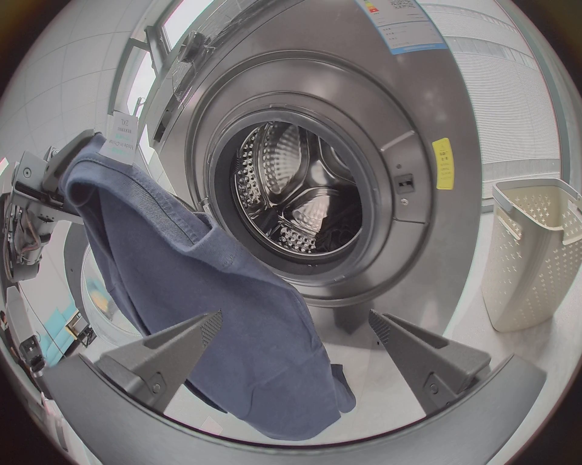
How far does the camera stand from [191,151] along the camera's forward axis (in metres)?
0.265

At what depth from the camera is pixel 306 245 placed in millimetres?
553

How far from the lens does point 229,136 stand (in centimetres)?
21.2

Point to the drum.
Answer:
[297, 194]

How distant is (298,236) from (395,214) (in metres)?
0.421

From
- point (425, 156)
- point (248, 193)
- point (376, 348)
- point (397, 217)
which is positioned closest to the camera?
point (425, 156)

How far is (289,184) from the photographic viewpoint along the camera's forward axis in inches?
21.41

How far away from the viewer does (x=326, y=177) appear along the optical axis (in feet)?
1.533

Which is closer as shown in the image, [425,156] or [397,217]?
[425,156]

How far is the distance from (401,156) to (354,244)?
0.175 m

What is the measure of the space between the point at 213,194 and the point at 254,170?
29.2 centimetres

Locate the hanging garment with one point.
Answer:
(200, 278)

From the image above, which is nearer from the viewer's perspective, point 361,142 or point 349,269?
point 361,142

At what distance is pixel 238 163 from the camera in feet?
1.011

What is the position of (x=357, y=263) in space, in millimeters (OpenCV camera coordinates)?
(104, 50, 235)

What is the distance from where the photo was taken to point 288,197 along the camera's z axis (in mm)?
578

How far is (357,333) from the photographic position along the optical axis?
1.106ft

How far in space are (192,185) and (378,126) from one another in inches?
14.61

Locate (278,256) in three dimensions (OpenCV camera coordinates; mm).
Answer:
(-34, 62, 387)
